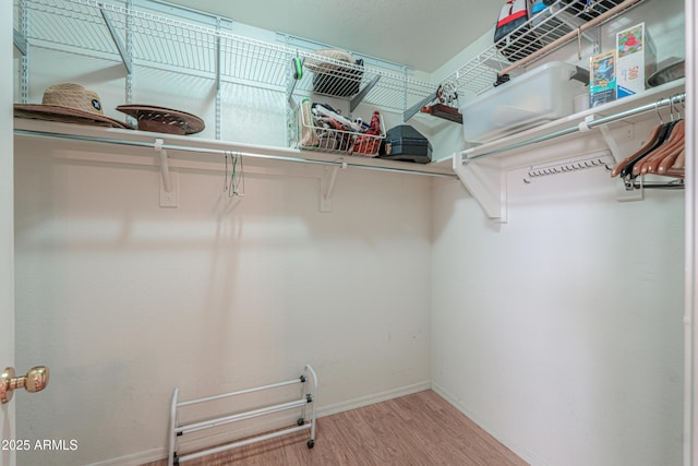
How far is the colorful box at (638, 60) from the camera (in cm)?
102.8
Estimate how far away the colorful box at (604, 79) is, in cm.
110.9
